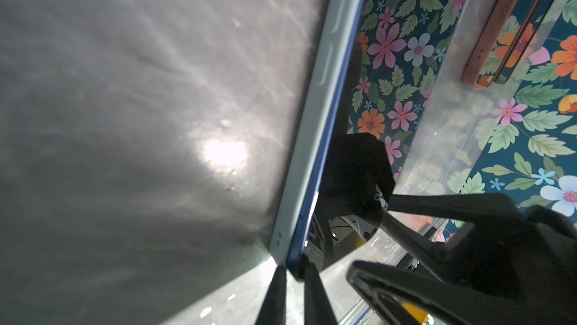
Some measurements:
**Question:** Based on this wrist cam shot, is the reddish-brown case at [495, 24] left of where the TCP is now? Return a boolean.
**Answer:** false

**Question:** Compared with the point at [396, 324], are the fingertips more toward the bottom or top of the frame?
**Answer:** top

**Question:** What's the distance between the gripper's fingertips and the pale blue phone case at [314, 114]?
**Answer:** approx. 67 mm

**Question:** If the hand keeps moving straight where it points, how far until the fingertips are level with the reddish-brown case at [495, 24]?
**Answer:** approx. 118 mm

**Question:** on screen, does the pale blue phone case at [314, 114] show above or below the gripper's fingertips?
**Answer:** above

